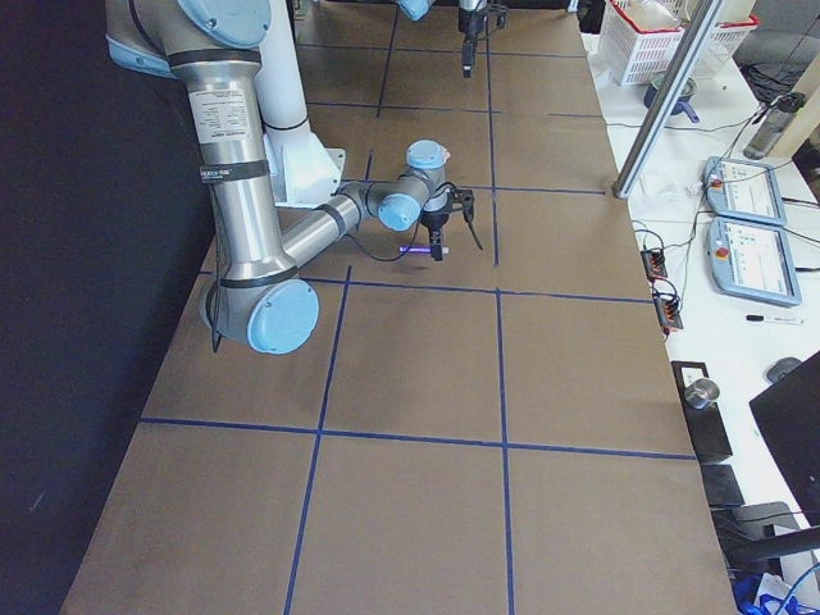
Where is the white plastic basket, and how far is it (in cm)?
(729, 27), 180.7 cm
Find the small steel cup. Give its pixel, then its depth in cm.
(701, 392), 108.5 cm
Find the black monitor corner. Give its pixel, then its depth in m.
(788, 410), 0.903 m
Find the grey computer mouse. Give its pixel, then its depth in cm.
(783, 367), 117.9 cm
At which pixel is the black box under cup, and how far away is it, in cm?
(707, 428), 106.6 cm
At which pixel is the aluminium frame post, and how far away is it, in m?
(665, 41), 1.795 m
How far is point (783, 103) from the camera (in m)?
1.570
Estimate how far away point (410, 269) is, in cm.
127.8
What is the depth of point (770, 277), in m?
1.357
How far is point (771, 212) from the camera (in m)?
1.512
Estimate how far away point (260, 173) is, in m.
0.652
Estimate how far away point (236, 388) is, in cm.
108.1
